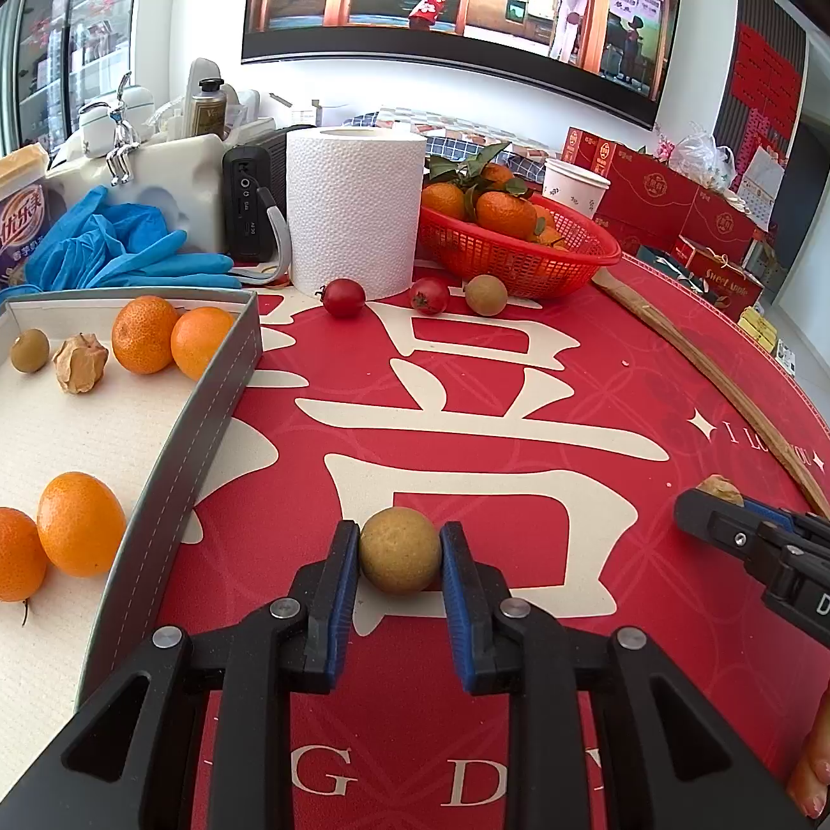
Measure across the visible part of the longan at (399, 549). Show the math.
True size ≈ 2.7 cm
Edges: (399, 506), (399, 596)
Size in the image = 596 - 506 = 90 px
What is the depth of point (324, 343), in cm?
19.3
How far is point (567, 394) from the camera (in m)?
0.190
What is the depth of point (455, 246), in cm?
22.1
